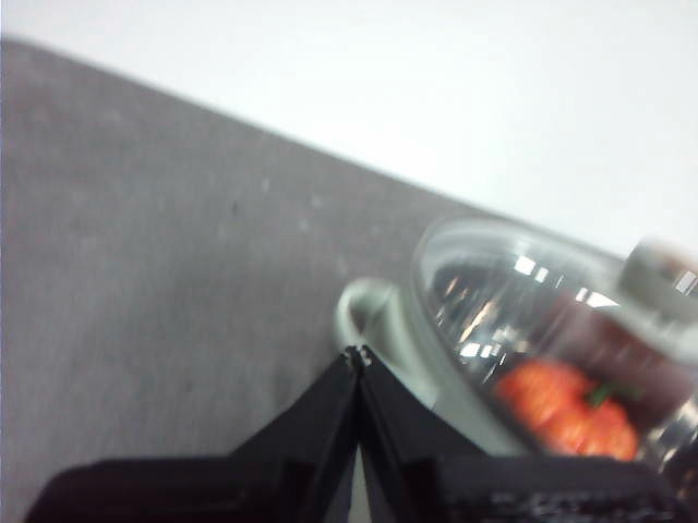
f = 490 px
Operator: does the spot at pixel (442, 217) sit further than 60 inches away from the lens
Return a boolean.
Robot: false
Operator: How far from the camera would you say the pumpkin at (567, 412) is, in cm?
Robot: ~29 centimetres
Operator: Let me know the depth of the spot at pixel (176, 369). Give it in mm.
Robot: ~319 millimetres
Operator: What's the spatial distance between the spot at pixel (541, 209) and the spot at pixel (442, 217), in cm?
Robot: ~25 centimetres
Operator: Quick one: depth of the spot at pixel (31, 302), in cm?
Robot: ~32 centimetres
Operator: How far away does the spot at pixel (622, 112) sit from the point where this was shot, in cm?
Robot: ~81 centimetres
